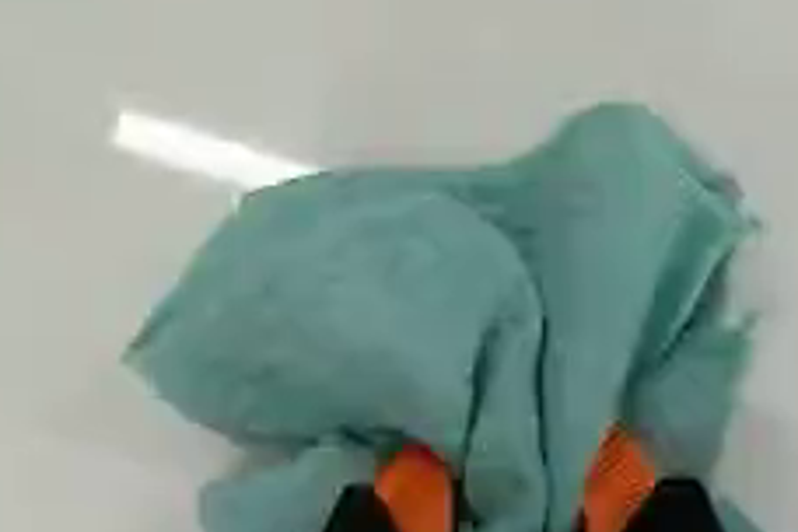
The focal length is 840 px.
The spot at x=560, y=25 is 0 cm above the work surface.
